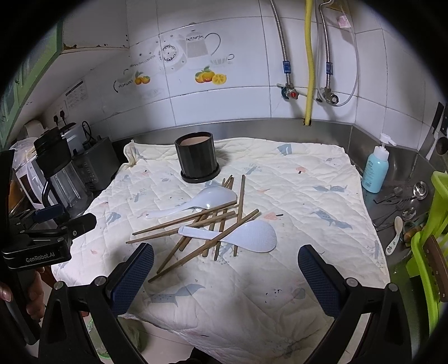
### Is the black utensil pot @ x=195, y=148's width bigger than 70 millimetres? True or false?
True

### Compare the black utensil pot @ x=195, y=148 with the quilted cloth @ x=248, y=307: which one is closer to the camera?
The quilted cloth

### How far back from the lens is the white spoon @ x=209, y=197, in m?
0.383 metres

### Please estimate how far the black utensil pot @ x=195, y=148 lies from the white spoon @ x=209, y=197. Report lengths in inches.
4.9 inches

